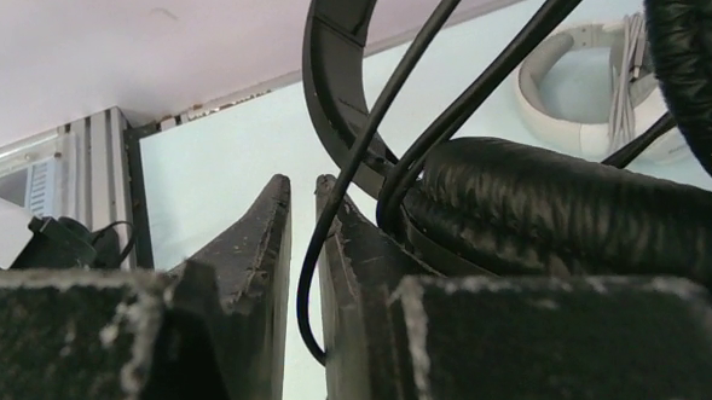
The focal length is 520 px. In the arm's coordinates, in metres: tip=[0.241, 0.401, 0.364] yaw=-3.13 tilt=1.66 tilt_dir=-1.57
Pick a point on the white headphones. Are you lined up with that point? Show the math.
White headphones: at (589, 140)
Spot straight below the gripper: below the picture
Offset right in the picture ≈ 0.223 m
Offset up in the picture ≈ 0.250 m
Picture right, in the arm's axes = (cos(yaw), sin(yaw)) = (cos(-3.13), sin(-3.13)) = (-1.000, -0.012)
Picture up, in the arm's axes = (-sin(yaw), cos(yaw)) = (0.012, -1.000)
Move = offset right × picture right + offset up × picture up = 0.223 × (-1.000, -0.012) + 0.250 × (0.012, -1.000) = (-0.220, -0.253) m
Goal = tip + move = (0.241, 0.401) + (-0.220, -0.253) = (0.021, 0.148) m
Distance to move = √((-0.220)² + (-0.253)²) = 0.335 m
Lined up (within 0.02 m)? 0.335 ≥ 0.02, so no
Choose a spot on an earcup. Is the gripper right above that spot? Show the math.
Earcup: at (711, 56)
Spot straight below the gripper: below the picture
Offset right in the picture ≈ 0.072 m
Offset up in the picture ≈ -0.035 m, after correcting for the viewing angle (in raw pixels, the point is above the landing spot)
Picture right, in the arm's axes = (cos(yaw), sin(yaw)) = (cos(-3.13), sin(-3.13)) = (-1.000, -0.012)
Picture up, in the arm's axes = (-sin(yaw), cos(yaw)) = (0.012, -1.000)
Move = offset right × picture right + offset up × picture up = 0.072 × (-1.000, -0.012) + (-0.035) × (0.012, -1.000) = (-0.072, 0.034) m
Goal = tip + move = (0.241, 0.401) + (-0.072, 0.034) = (0.169, 0.435) m
Distance to move = √((-0.072)² + 0.034²) = 0.080 m
Lined up (within 0.02 m)? 0.080 ≥ 0.02, so no
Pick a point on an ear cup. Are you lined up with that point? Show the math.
Ear cup: at (532, 210)
Spot straight below the gripper: below the picture
Offset right in the picture ≈ 0.049 m
Offset up in the picture ≈ -0.041 m, after correcting for the viewing angle (in raw pixels, the point is above the landing spot)
Picture right, in the arm's axes = (cos(yaw), sin(yaw)) = (cos(-3.13), sin(-3.13)) = (-1.000, -0.012)
Picture up, in the arm's axes = (-sin(yaw), cos(yaw)) = (0.012, -1.000)
Move = offset right × picture right + offset up × picture up = 0.049 × (-1.000, -0.012) + (-0.041) × (0.012, -1.000) = (-0.049, 0.040) m
Goal = tip + move = (0.241, 0.401) + (-0.049, 0.040) = (0.192, 0.441) m
Distance to move = √((-0.049)² + 0.040²) = 0.063 m
Lined up (within 0.02 m)? 0.063 ≥ 0.02, so no
